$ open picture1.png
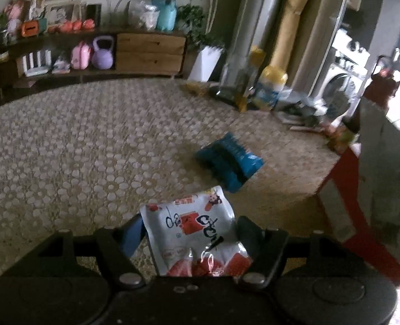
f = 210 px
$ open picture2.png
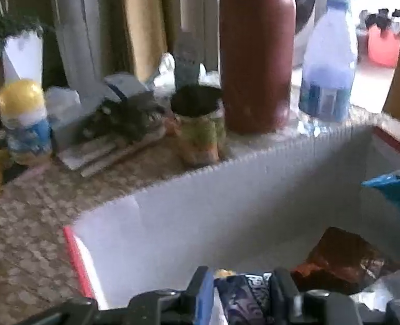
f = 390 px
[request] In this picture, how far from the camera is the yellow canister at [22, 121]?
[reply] 17.7in.
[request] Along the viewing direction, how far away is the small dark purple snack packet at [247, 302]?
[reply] 5.1in.
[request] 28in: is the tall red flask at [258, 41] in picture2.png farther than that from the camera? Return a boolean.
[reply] False
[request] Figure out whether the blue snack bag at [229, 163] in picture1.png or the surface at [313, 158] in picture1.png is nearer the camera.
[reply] The blue snack bag at [229, 163] in picture1.png.
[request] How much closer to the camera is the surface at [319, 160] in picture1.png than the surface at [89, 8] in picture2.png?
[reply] 42.9in.
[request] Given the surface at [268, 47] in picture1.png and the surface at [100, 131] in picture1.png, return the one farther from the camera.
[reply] The surface at [268, 47] in picture1.png.
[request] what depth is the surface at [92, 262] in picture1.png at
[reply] 6.8in.
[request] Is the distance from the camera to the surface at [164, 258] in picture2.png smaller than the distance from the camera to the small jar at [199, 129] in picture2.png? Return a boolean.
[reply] True
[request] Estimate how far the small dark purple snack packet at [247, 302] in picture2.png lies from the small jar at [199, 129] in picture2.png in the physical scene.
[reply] 12.5in.
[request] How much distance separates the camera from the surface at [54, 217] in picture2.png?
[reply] 16.1in.
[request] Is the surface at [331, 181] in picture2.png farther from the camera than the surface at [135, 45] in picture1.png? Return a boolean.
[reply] False
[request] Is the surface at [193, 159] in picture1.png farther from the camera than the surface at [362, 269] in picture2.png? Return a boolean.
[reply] True
